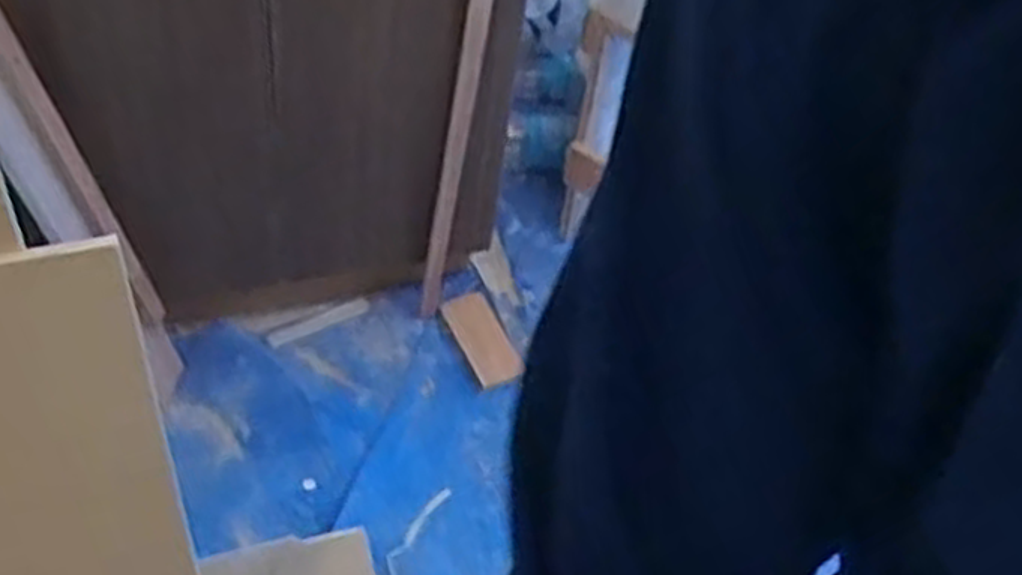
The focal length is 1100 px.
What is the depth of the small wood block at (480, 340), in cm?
161.0
